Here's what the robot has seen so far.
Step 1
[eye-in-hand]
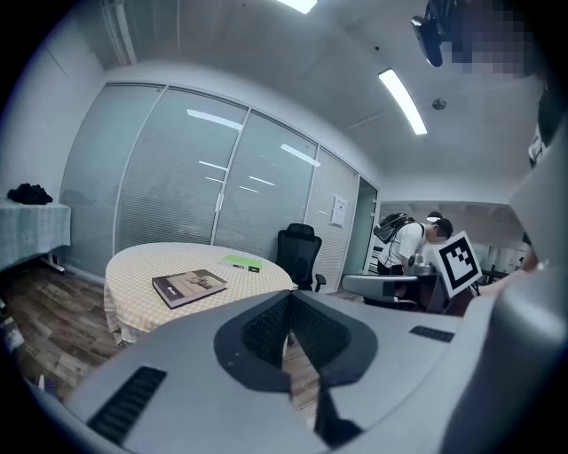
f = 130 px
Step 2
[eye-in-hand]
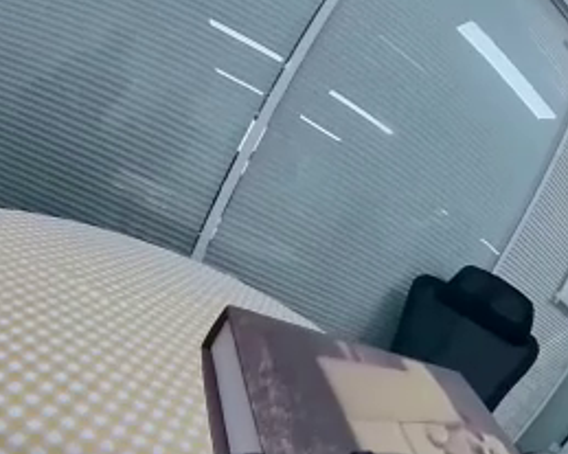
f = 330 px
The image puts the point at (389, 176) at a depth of 1.10 metres.
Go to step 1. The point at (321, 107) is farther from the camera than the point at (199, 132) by 0.67 metres.
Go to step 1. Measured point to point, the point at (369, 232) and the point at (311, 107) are 2.80 metres apart.
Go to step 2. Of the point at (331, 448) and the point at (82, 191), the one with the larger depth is the point at (82, 191).
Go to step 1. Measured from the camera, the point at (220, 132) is 1.20 metres away.
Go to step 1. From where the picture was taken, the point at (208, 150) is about 1.17 metres away.
